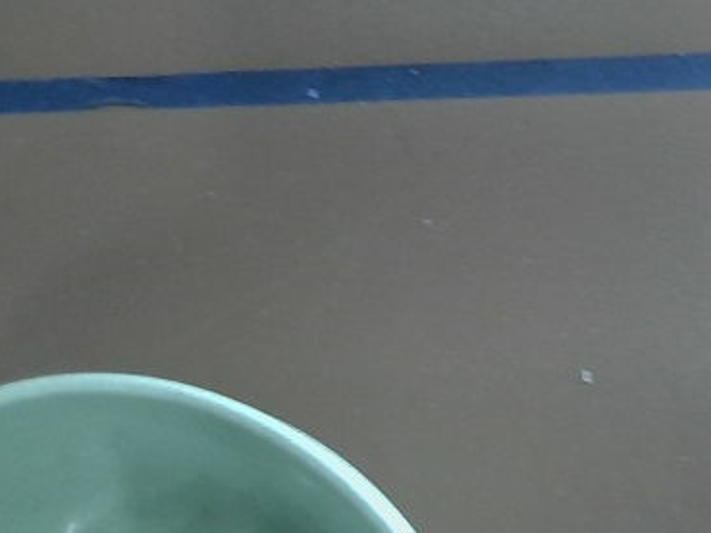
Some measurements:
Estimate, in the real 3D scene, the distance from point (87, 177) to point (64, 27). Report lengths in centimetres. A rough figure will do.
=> About 4 cm.
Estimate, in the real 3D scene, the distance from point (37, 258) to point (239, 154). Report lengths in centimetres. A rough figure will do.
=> About 6 cm.
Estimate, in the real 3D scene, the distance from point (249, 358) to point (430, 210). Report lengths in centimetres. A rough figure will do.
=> About 6 cm.
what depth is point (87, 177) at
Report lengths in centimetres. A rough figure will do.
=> The camera is 25 cm from point (87, 177).
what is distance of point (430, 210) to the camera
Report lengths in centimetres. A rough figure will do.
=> Somewhere near 24 cm.
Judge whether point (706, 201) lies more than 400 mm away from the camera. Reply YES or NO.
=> NO
